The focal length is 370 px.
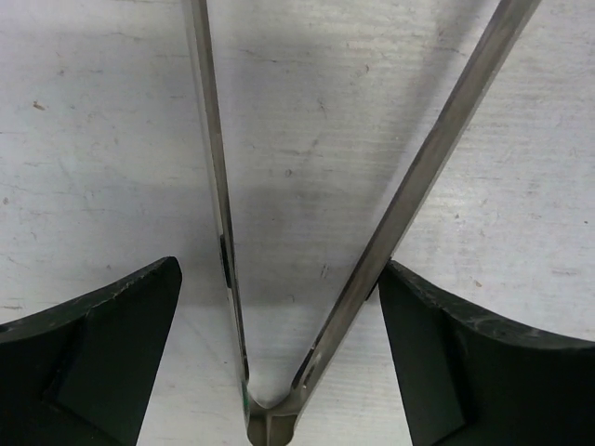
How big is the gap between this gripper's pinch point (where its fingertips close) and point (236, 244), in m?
0.020

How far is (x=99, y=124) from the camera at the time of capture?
0.442ft

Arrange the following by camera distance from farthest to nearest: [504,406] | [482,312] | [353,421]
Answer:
[353,421] > [482,312] > [504,406]

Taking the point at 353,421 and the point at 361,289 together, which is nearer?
the point at 361,289

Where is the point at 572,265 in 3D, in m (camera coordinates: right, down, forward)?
(0.120, 0.016, 0.154)

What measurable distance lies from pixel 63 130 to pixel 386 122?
120 millimetres

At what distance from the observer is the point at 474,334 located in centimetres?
7.2

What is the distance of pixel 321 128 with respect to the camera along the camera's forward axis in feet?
0.440

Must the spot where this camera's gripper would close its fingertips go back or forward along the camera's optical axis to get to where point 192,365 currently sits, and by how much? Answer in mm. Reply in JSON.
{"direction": "forward", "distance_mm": 29}

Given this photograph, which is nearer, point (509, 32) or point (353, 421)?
point (509, 32)

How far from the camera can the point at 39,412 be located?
2.76 inches

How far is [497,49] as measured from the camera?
123 mm

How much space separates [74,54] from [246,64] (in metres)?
0.060

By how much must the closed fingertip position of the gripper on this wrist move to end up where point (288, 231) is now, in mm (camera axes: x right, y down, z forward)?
(5, -15, 1)

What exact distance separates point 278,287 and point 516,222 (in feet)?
0.334

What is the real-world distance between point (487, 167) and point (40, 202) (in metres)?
0.178

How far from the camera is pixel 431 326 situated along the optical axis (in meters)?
0.092

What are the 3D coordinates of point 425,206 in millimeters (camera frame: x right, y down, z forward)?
(54, -8, 145)

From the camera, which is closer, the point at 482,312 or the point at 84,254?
the point at 482,312

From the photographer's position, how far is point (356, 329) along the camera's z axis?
0.168 m

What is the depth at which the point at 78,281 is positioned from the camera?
16.1cm

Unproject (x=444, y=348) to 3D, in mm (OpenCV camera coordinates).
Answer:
(36, 29, 85)

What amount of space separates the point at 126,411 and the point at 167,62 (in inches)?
4.45

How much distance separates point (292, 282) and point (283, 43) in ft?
0.309

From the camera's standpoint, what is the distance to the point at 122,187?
14.4cm

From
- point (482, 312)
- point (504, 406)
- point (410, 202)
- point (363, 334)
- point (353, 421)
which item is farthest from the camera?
point (353, 421)

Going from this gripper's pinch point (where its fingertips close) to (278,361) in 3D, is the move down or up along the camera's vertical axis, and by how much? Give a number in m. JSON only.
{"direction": "down", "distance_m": 0.049}
